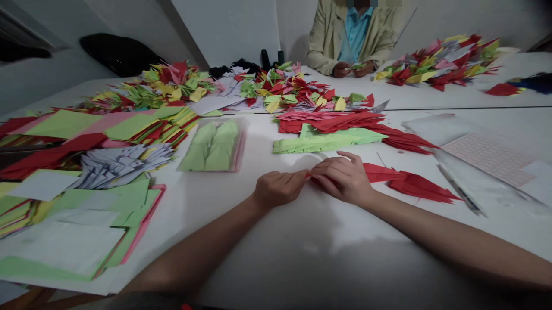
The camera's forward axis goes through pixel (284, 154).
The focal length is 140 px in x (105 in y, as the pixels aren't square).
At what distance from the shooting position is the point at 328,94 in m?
0.494

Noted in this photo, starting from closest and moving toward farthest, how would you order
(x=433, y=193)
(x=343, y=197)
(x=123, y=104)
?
(x=343, y=197) < (x=433, y=193) < (x=123, y=104)

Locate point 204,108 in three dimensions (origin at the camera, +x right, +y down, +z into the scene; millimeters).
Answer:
(-316, -243, 538)

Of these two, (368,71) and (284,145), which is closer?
(284,145)

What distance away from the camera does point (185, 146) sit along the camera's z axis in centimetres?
44.6

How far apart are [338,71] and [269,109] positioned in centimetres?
43.9

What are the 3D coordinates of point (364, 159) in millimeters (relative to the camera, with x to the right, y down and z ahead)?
(209, 15, 354)

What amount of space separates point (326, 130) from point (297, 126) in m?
0.106

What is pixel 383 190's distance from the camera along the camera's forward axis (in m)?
0.299

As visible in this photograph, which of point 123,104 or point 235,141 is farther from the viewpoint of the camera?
point 123,104

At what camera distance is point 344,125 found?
34.9 centimetres

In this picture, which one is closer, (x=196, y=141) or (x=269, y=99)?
(x=196, y=141)

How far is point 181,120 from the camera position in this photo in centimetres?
47.3

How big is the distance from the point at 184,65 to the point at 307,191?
2.744 feet

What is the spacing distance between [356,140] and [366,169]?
0.105 m

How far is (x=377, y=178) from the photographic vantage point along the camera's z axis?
1.031 ft

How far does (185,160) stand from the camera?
0.351m

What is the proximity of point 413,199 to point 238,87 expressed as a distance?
29.78 inches

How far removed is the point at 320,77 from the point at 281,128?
1.633 ft

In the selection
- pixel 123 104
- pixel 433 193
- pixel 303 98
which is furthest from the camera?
pixel 123 104

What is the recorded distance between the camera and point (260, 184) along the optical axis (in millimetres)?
248

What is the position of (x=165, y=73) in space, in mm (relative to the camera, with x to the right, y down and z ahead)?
(-462, -420, 526)

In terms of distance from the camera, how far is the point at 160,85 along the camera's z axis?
1.641 ft
